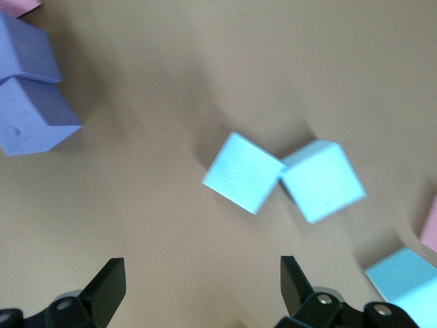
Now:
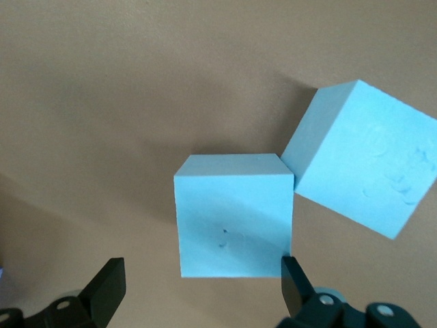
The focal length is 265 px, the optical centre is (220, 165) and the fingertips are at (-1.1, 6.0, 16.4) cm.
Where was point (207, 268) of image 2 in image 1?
[216, 186]
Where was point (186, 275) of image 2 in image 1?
[203, 183]
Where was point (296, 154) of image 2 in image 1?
[289, 160]
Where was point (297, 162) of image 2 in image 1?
[288, 163]
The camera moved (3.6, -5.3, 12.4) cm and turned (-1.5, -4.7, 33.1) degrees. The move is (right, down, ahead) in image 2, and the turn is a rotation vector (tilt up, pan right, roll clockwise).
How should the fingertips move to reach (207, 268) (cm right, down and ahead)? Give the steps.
Match in image 1: (216, 186)
Lens distortion: small
With the camera's turn undone = (216, 186) rotated by (1.5, 4.7, -33.1) degrees = (247, 172)
Shift in y = 172 − 268 = -96 px
Pixels from centre = 172 − 165 = 7 px
Depth = (focal length × move down − pixels from centre × move ahead) ÷ shift = (265 × (-5.3) − 7 × 12.4) ÷ (-96) = (-1404.5 − 86.8) ÷ (-96) = -1491.3 ÷ (-96) = 15.5 cm
Right of the camera = (x − centre x) × depth ÷ focal length = (207 − 220) × 15.5 ÷ 265 = -0.8 cm
Down from the camera = (y − centre y) × depth ÷ focal length = (268 − 165) × 15.5 ÷ 265 = 6.0 cm
Offset = (right, down, depth) − fingertips = (-0.8, 6.0, 15.5) − (-1.1, 6.0, 16.4) = (0.3, 0.0, -0.9) cm
Would the fingertips close on that exact spot? yes
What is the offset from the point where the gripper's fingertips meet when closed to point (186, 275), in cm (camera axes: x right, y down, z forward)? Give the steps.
Match in image 1: (203, 183)
Lens distortion: small
With the camera's turn undone = (203, 183) rotated by (1.5, 4.7, -33.1) degrees = (234, 177)
Shift in y = 177 − 275 = -98 px
Pixels from centre = 177 − 165 = 12 px
Depth = (focal length × move down − pixels from centre × move ahead) ÷ shift = (265 × (-5.3) − 12 × 12.4) ÷ (-98) = (-1404.5 − 148.8) ÷ (-98) = -1553.3 ÷ (-98) = 15.8 cm
Right of the camera = (x − centre x) × depth ÷ focal length = (186 − 220) × 15.8 ÷ 265 = -2.0 cm
Down from the camera = (y − centre y) × depth ÷ focal length = (275 − 165) × 15.8 ÷ 265 = 6.6 cm
Offset = (right, down, depth) − fingertips = (-2.0, 6.6, 15.8) − (-1.1, 6.0, 16.4) = (-0.9, 0.6, -0.6) cm
Would the fingertips close on that exact spot? yes
